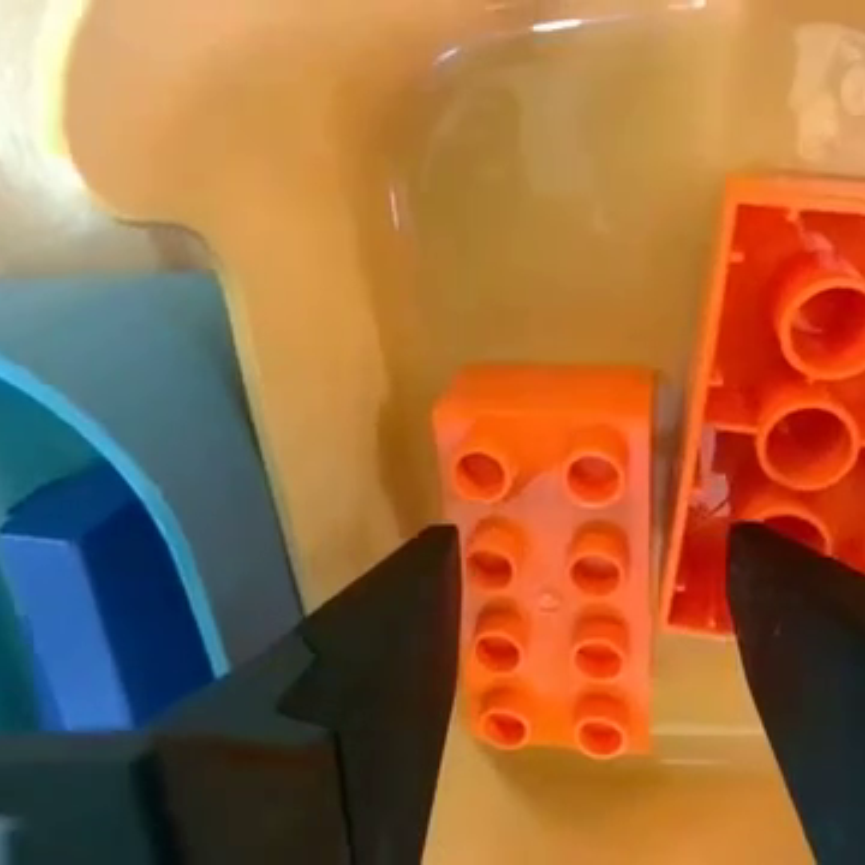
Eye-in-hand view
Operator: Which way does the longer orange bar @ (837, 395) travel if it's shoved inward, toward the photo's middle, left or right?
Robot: Left
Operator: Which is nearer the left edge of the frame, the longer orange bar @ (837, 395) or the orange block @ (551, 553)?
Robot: The orange block
